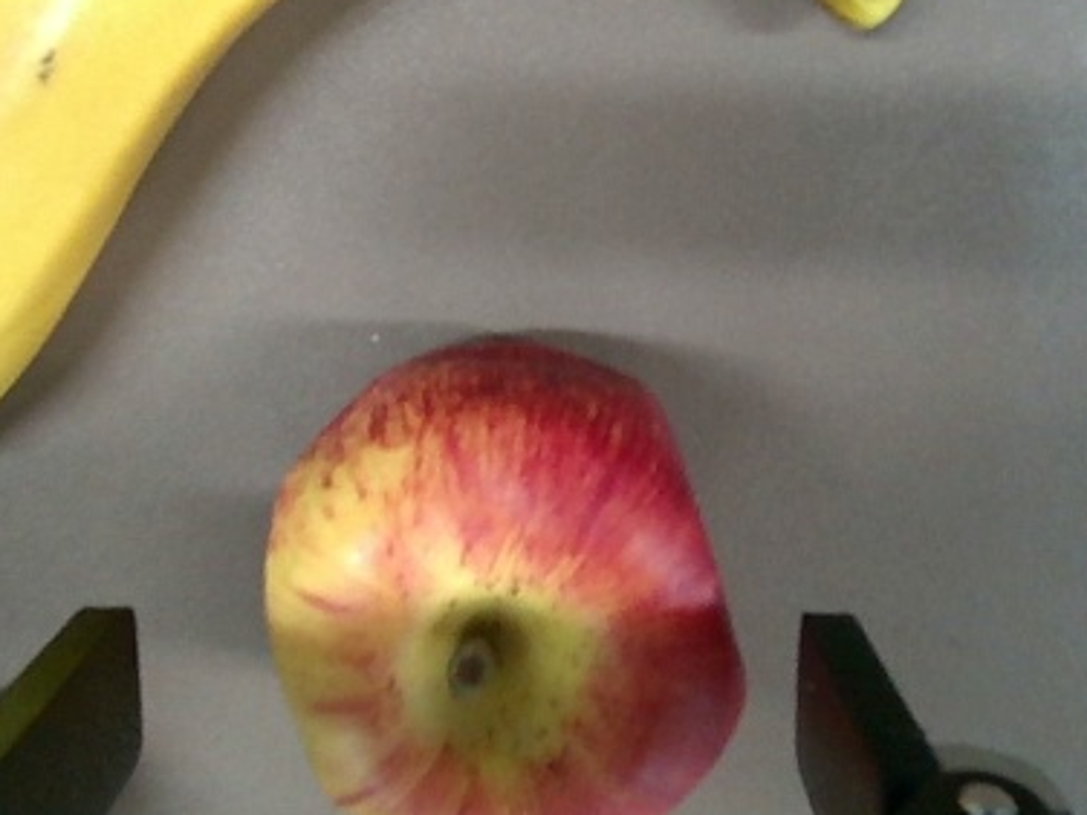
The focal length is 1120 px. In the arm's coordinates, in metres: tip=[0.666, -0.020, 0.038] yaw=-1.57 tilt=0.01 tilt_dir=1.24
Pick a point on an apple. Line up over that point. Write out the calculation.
Apple: pixel (495, 602)
Where the gripper would land: (468, 675)
Error right in the image ≈ 0.006 m
Error up in the image ≈ 0.019 m
Image right, in the arm's axes = (cos(yaw), sin(yaw)) = (cos(-1.57), sin(-1.57)) = (0.001, -1.000)
Image up, in the arm's axes = (-sin(yaw), cos(yaw)) = (1.000, 0.001)
Move = error right × image right + error up × image up = 0.006 × (0.001, -1.000) + 0.019 × (1.000, 0.001) = (0.019, -0.006) m
Goal = tip + move = (0.666, -0.020) + (0.019, -0.006) = (0.685, -0.026) m
Length of the move = √(0.019² + (-0.006)²) = 0.01992 m
Lined up before the move (within 0.02 m)? 0.01992 < 0.02, so yes
